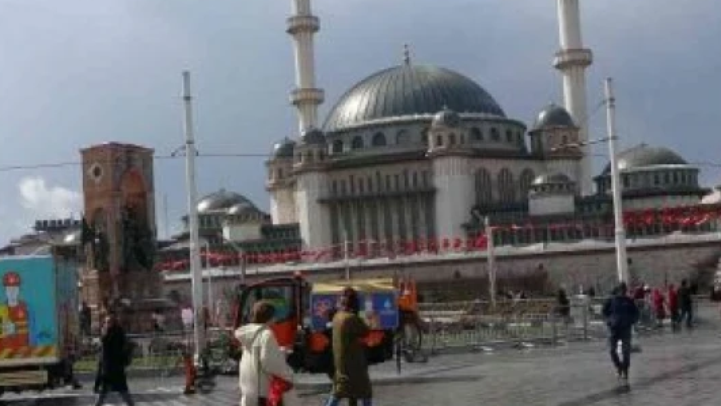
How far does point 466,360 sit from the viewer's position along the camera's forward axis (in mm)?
28403

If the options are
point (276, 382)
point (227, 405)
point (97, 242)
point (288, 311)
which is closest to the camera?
point (276, 382)

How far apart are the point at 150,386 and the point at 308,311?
3930 mm

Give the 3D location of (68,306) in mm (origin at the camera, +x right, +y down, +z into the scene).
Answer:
(-6108, 2166, 23796)

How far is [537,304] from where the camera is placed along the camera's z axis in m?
49.8

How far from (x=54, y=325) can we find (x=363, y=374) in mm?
9653

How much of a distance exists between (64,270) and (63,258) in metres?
0.69

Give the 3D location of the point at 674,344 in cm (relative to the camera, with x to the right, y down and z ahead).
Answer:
(805, 366, 3085)

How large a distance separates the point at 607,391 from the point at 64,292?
11.4 m

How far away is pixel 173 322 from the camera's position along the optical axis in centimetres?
5731

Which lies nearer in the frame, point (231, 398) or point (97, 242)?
point (231, 398)

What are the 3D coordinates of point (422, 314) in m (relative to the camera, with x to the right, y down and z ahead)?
(2.47, 4.48, 46.89)

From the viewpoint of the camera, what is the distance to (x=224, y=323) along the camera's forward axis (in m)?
38.1

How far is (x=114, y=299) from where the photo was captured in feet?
165

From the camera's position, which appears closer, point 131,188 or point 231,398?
point 231,398

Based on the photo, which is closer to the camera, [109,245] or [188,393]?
[188,393]

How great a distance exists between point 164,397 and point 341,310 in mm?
8585

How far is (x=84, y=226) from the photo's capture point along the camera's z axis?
5267 centimetres

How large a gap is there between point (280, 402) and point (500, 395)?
868 cm

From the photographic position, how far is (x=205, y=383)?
23115mm

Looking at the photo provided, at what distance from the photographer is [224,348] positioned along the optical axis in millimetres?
30182

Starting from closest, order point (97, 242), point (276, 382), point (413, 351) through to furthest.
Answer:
point (276, 382), point (413, 351), point (97, 242)

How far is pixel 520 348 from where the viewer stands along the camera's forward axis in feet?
109
